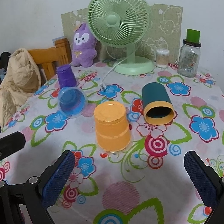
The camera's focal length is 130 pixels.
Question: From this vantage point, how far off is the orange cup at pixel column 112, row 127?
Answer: ~206 mm.

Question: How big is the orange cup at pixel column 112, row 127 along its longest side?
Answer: ~92 mm.

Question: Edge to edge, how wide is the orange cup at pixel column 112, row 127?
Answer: ~58 mm.

